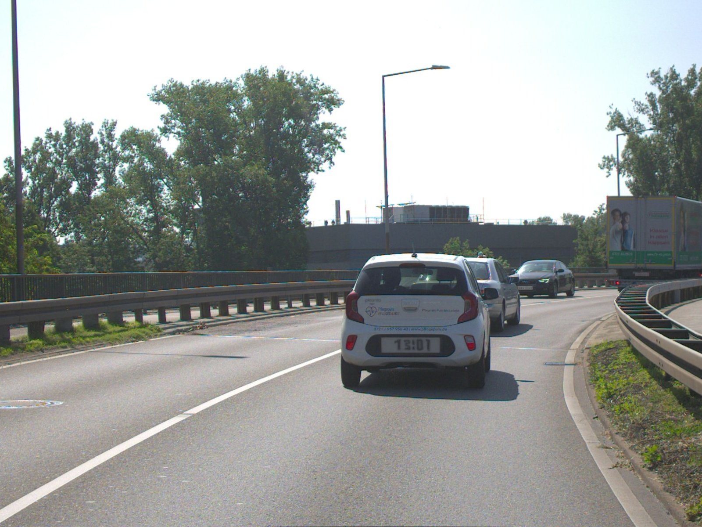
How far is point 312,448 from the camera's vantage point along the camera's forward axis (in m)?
11.3

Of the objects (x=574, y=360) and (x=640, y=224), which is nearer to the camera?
(x=574, y=360)

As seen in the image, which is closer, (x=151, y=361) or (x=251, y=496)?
(x=251, y=496)

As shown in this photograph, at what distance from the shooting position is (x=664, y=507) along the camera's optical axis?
8.73 metres

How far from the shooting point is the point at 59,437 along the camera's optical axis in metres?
11.8

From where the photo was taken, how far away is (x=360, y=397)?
1555 centimetres

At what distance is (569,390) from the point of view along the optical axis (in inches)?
641

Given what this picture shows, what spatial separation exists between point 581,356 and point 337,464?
11.5 meters

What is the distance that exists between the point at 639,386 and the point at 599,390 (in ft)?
4.10

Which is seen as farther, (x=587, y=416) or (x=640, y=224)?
(x=640, y=224)

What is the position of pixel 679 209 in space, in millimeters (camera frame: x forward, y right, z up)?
(53375, 11716, 1894)

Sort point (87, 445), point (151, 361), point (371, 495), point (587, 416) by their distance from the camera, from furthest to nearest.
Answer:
point (151, 361)
point (587, 416)
point (87, 445)
point (371, 495)

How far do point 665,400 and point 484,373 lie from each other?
11.2 ft

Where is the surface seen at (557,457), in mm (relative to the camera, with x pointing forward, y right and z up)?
(10836, 1489, -1388)

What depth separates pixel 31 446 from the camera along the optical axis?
36.5 feet

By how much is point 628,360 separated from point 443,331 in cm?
288

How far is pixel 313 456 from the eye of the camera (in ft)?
35.4

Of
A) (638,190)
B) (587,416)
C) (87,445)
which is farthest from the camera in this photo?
(638,190)

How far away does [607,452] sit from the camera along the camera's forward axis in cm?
1125

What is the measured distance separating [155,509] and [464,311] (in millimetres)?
7709

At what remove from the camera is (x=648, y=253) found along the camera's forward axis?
53.9 m

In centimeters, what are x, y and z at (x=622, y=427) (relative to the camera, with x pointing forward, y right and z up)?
(1208, 219, -131)

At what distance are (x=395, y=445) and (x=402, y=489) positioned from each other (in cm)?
216
